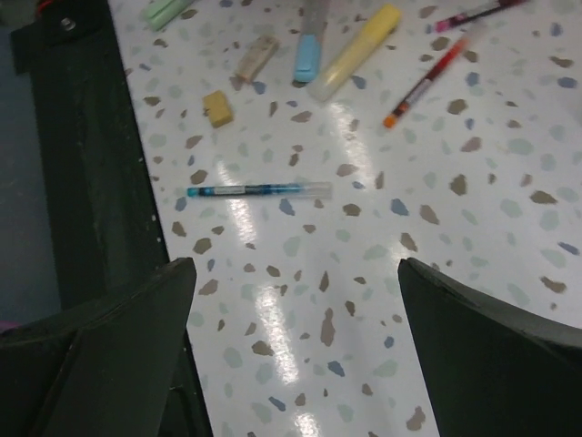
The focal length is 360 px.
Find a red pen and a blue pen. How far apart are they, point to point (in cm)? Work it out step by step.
Red pen: pixel (477, 27), depth ≈ 35.0 cm
Blue pen: pixel (310, 188), depth ≈ 33.1 cm
Gap in the image plane ≈ 23.2 cm
Depth gap = 35.0 - 33.1 = 1.9 cm
Straight-line distance = √(gap in the image plane² + depth gap²) = √(23.2² + 1.9²) = 23.3 cm
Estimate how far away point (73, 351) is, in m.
0.069
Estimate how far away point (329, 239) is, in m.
0.325
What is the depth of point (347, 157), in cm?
34.1
